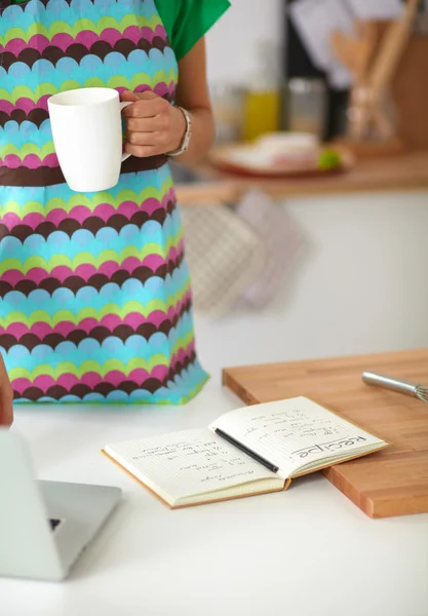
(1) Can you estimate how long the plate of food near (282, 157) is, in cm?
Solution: 27 cm
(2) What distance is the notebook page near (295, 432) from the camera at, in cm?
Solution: 154 cm
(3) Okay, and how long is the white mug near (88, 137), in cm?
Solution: 11 cm
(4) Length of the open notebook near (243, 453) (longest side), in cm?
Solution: 28 cm
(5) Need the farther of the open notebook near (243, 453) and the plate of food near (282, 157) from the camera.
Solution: the plate of food
